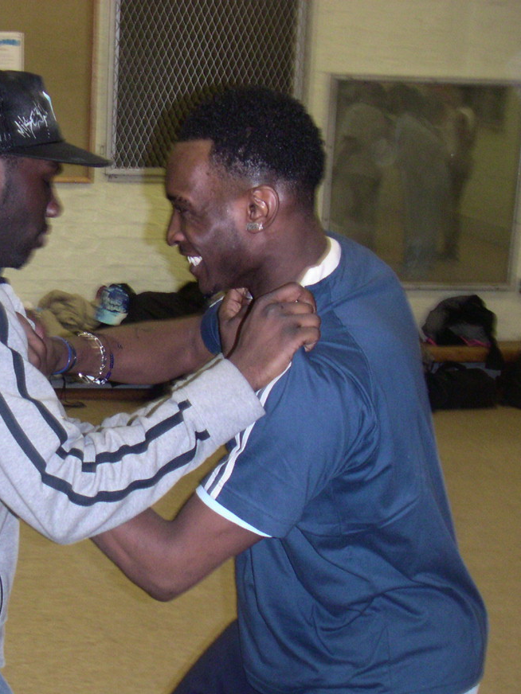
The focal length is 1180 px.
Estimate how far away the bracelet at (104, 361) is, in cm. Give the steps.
Endpoints: (92, 332), (92, 384)
True size ≈ 7.0 cm
Size in pixels = 384 − 332 = 52 px
Depth = focal length × true size / size in pixels = 1180 × 7.0 / 52 = 158.8 cm
